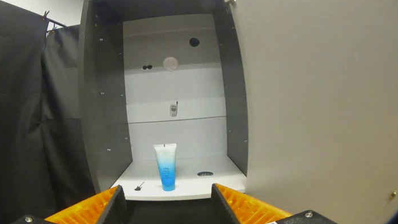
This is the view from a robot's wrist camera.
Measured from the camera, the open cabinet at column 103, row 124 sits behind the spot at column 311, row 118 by 0.214 m.
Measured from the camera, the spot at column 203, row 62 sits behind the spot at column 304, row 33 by 0.460 m.
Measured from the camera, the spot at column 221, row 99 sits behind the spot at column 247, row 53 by 0.297 m.
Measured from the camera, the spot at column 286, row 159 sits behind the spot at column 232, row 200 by 0.117 m.
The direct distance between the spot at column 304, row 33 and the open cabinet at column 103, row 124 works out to 0.446 m.
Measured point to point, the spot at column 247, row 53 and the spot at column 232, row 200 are 0.302 m apart.
